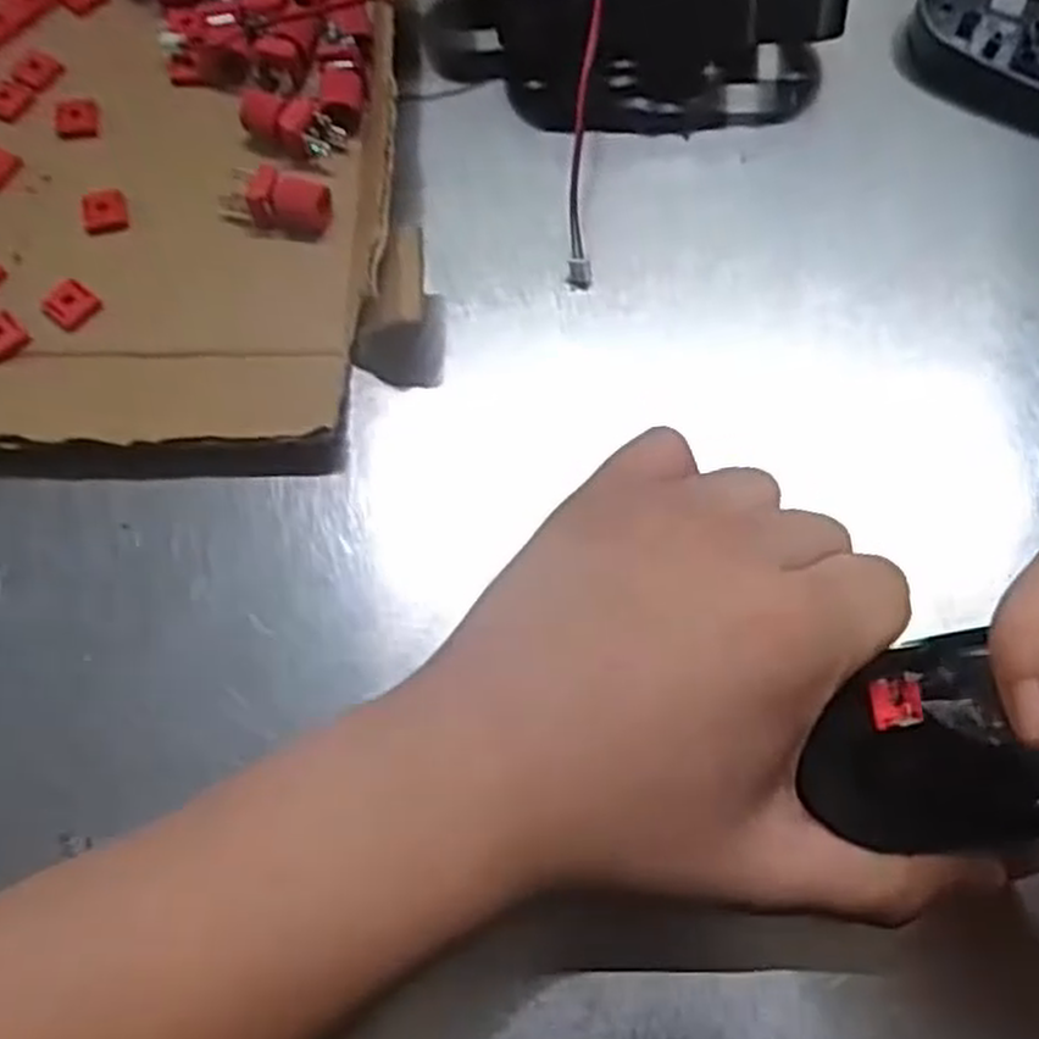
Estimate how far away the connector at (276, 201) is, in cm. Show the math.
Opposite edges: (221, 197), (329, 228)
True size ≈ 3.6 cm
Size in the image = √((329 − 221)² + (228 − 197)²) = 112 px
Focal length ≈ 970 px
Depth = focal length × true size / size in the image = 970 × 3.6 / 112 = 31.2 cm
